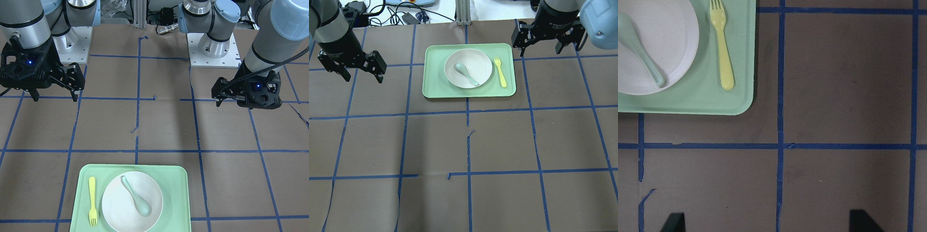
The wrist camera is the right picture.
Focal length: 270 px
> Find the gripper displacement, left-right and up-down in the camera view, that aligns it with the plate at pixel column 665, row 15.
152 millimetres left, 206 millimetres up.
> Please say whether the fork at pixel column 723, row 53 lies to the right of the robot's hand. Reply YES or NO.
NO.
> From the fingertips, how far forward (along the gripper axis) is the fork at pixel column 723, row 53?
317 millimetres.
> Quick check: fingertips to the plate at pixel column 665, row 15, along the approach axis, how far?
327 millimetres.
